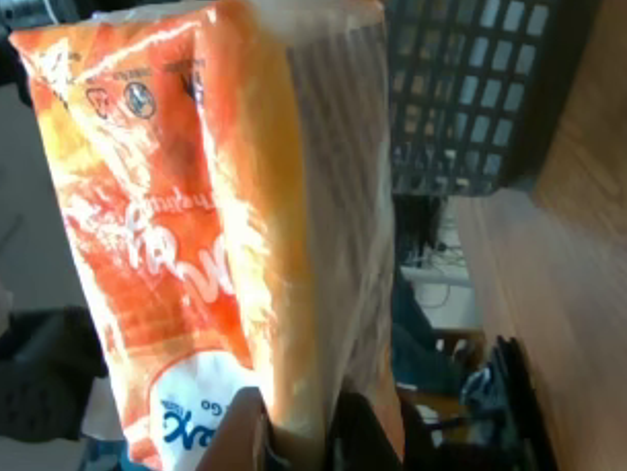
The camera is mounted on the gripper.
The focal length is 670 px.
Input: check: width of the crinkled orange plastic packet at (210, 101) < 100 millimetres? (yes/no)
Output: yes
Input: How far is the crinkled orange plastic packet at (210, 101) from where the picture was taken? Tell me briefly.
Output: Measured from the camera, the crinkled orange plastic packet at (210, 101) is 8 centimetres away.
